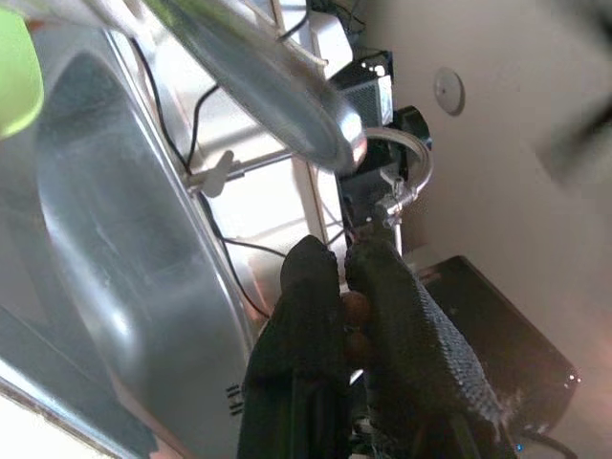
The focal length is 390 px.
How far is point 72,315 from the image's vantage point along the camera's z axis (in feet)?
0.500

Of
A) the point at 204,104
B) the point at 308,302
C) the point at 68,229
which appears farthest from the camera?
the point at 204,104

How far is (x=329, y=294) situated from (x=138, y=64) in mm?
506

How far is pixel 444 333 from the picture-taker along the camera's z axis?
6.5cm

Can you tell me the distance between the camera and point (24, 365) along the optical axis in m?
0.113

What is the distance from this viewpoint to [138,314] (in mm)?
587

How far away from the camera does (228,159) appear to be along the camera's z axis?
0.535m

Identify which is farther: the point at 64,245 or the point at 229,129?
the point at 229,129

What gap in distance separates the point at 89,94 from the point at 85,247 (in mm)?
211

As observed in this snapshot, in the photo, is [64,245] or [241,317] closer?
[64,245]

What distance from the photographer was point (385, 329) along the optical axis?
68 mm

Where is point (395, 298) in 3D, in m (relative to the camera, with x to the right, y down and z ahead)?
(0.016, 0.013, 0.072)

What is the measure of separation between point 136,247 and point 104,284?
0.071 metres

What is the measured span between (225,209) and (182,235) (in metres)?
0.133

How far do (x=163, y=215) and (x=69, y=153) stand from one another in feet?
0.458

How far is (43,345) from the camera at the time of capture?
0.125 meters

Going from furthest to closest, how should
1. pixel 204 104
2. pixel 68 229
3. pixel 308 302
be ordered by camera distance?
pixel 204 104 > pixel 68 229 > pixel 308 302

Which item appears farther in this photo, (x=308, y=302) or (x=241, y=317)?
(x=241, y=317)

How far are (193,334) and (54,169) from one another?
0.300 metres

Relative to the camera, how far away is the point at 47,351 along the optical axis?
12.6 centimetres

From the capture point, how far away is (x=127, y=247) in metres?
0.540

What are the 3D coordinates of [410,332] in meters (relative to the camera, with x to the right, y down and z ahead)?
(0.017, 0.017, 0.065)

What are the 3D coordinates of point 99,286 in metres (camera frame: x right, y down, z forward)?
(-0.295, 0.081, 0.542)
